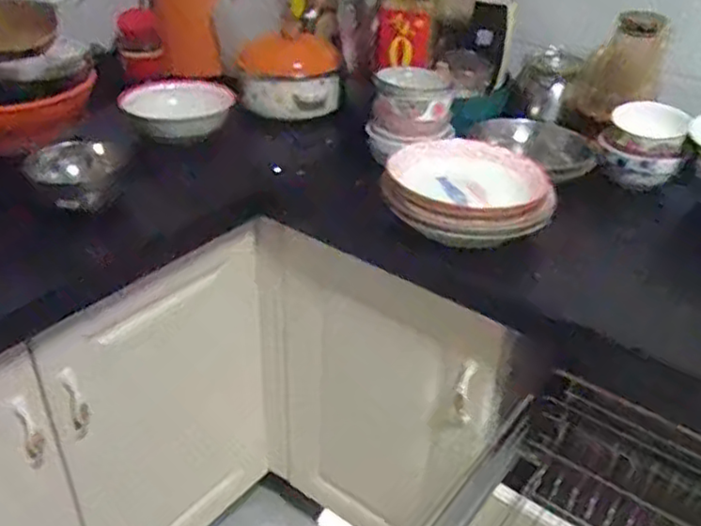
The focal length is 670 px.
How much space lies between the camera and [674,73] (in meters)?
1.03

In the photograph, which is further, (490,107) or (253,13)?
(253,13)

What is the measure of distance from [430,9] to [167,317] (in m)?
0.58

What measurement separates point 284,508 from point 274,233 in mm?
672

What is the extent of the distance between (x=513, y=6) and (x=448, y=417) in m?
0.61

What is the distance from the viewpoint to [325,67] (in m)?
1.13

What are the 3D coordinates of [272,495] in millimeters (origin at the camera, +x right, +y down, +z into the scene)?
(-163, 482, 1393)

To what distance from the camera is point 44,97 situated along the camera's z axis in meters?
0.93

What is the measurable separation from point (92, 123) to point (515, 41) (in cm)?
74.0

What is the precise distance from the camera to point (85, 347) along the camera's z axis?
841mm

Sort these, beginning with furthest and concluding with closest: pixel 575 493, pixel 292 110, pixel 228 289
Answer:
pixel 292 110 > pixel 228 289 > pixel 575 493

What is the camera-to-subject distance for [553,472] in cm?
88.5

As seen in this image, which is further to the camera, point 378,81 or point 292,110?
point 292,110

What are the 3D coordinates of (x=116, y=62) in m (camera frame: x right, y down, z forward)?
(-0.407, -0.350, 1.172)

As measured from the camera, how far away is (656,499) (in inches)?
32.60

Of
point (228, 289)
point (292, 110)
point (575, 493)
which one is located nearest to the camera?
point (575, 493)

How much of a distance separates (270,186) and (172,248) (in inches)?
7.99

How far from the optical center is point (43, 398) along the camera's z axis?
2.706 ft

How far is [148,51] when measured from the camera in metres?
1.23

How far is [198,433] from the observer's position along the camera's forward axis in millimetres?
1128

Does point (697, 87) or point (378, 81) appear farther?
point (697, 87)

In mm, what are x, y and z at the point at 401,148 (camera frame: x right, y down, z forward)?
(66, -147, 864)

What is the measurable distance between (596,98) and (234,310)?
640 mm
